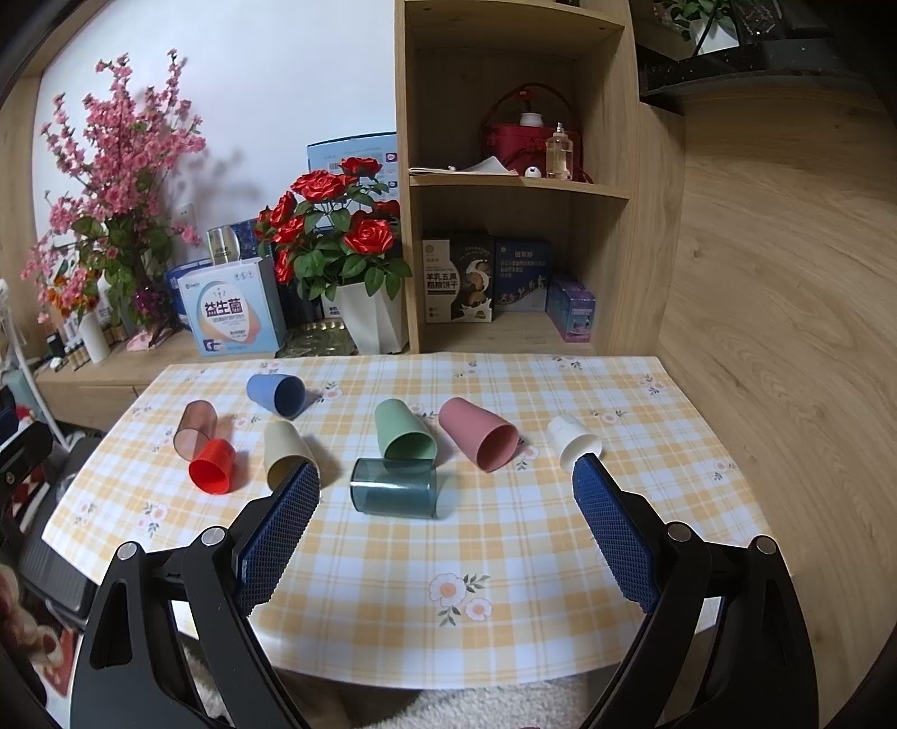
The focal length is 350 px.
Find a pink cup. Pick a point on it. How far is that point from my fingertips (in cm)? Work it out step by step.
Where the fingertips would meet: at (446, 468), depth ≈ 12.9 cm
Pink cup: at (480, 433), depth ≈ 41.6 cm
Ahead = object depth - fingertip depth = 41.6 - 12.9 = 28.7 cm
Right of the fingertips ≈ 4.4 cm
Down from the fingertips ≈ 3.8 cm
Distance = √(ahead² + right² + down²) = √(28.7² + 4.4² + 3.8²) = 29.3 cm
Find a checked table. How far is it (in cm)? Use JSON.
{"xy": [505, 561], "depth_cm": 33.0}
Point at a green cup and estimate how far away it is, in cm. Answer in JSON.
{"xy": [405, 430], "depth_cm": 41.2}
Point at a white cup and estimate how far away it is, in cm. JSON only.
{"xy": [573, 442], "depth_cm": 43.2}
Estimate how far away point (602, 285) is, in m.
0.693
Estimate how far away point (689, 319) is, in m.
0.548
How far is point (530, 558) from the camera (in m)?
0.330
